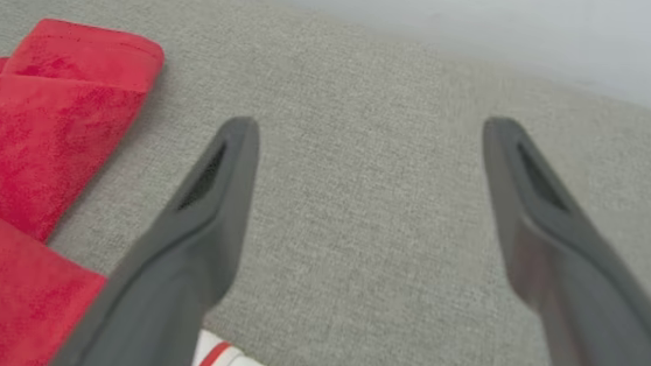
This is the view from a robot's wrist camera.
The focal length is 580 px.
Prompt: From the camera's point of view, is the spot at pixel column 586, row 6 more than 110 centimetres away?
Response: nope

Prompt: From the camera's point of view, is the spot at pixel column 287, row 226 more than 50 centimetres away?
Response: nope

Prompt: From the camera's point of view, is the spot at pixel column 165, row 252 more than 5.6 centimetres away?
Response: yep

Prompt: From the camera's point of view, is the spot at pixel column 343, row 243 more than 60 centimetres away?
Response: nope

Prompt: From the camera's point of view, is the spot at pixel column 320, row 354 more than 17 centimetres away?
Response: yep

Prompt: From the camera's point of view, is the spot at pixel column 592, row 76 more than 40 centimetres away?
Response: yep

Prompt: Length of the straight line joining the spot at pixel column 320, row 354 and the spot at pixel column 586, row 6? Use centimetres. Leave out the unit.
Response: 45.9

